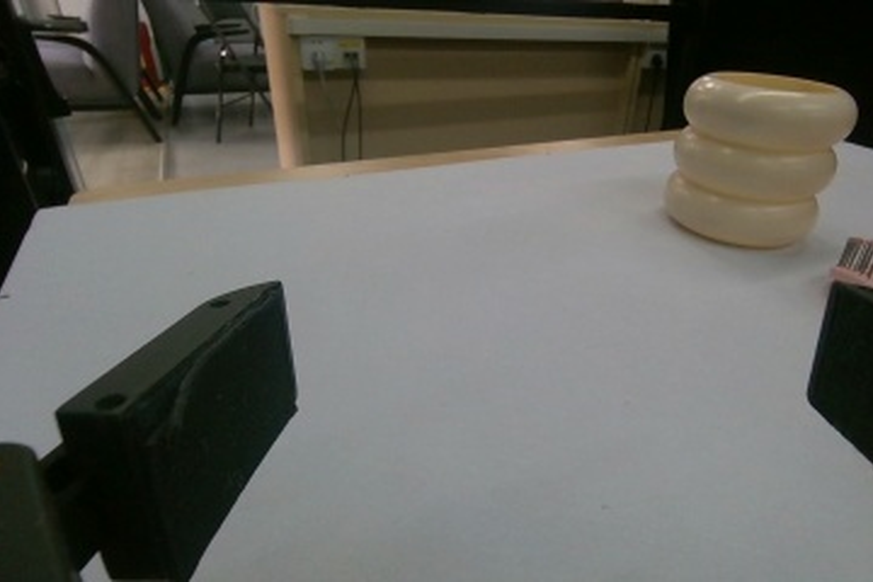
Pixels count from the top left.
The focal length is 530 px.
What would you say the width of the cup is?

~9.6 centimetres.

Looking at this photo, what's the depth of the cup?

~31.8 centimetres.

